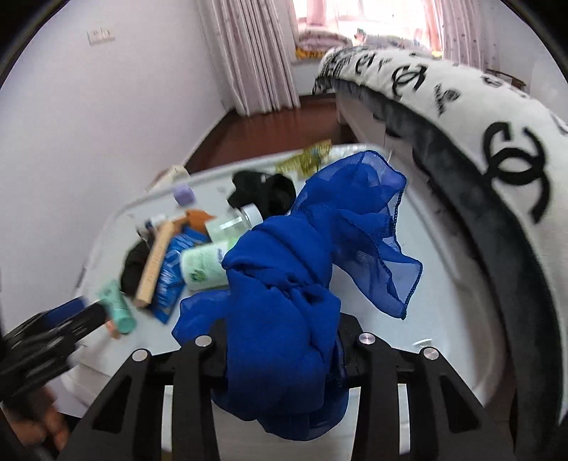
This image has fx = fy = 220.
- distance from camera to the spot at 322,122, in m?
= 1.452
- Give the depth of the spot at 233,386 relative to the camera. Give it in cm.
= 6.1
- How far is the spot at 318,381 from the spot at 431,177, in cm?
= 32.2
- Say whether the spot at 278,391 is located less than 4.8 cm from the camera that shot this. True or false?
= False
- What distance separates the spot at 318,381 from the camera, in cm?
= 6.7
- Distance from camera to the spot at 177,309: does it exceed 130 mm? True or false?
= True
